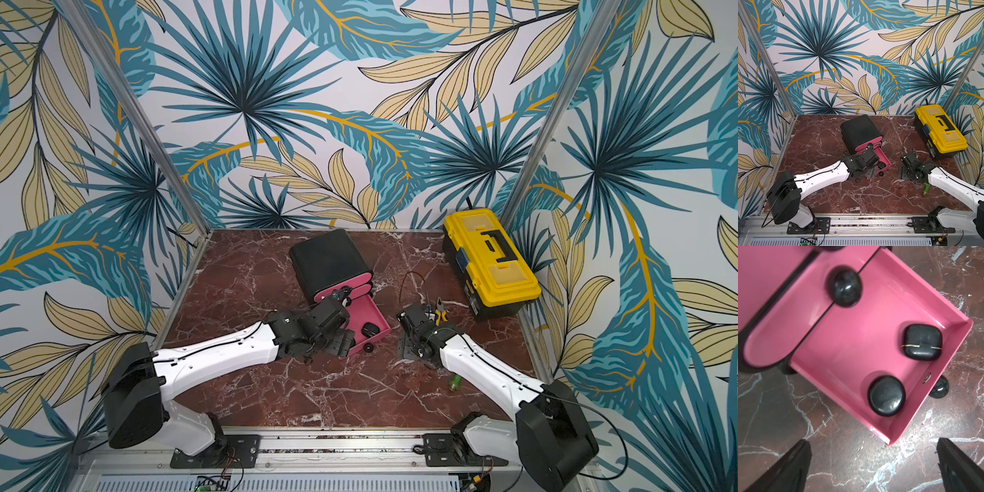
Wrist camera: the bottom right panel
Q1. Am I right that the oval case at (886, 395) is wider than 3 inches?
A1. No

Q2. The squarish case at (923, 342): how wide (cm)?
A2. About 4.9 centimetres

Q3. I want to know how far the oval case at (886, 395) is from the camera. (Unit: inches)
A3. About 7.1 inches

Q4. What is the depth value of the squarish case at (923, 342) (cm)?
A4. About 18.3 centimetres

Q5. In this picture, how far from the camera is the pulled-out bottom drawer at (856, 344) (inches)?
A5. About 7.9 inches

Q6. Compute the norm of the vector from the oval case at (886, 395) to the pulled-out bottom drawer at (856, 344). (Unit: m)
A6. About 0.075 metres

